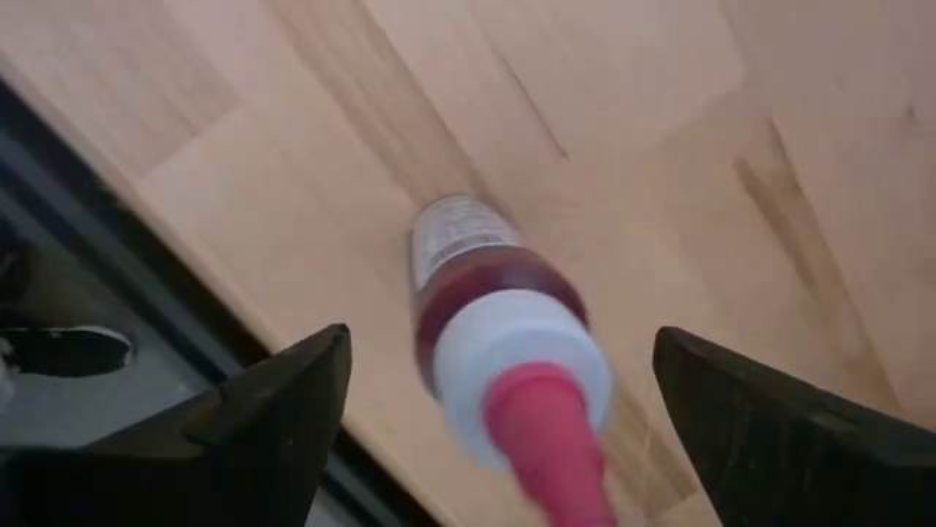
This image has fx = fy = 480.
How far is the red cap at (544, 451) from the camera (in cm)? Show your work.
Physical size: about 1.3 cm
Endpoints: (511, 463), (596, 435)
Size in pixels = sqrt((596 - 511)^2 + (463 - 435)^2) = 89 px
Depth = focal length * physical size / size in pixels = 480 * 1.3 / 89 = 7.0 cm
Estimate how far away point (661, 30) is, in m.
0.153
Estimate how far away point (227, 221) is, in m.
0.157
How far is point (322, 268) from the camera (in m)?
0.164
